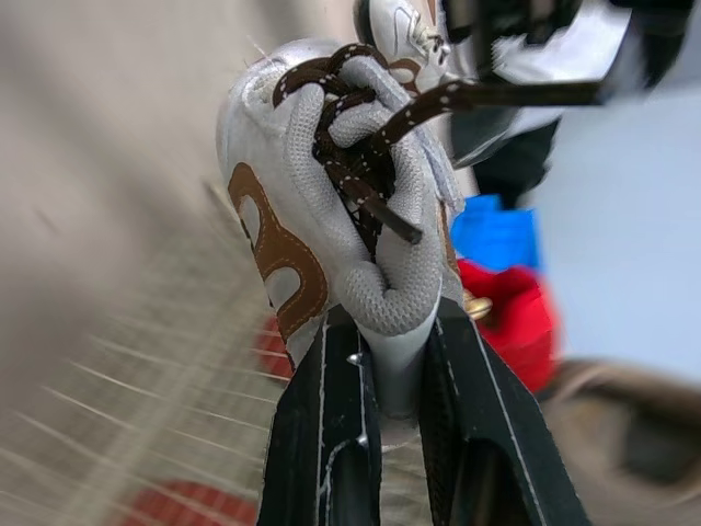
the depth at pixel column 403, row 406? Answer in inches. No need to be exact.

Approximately 3 in

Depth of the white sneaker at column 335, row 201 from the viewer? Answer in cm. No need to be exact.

Approximately 9 cm

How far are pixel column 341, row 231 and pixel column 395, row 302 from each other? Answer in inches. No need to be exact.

Approximately 1 in

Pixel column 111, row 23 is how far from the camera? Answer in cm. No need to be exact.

Approximately 23 cm

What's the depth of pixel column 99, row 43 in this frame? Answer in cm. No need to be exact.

Approximately 22 cm

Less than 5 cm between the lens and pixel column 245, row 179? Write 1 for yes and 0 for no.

0

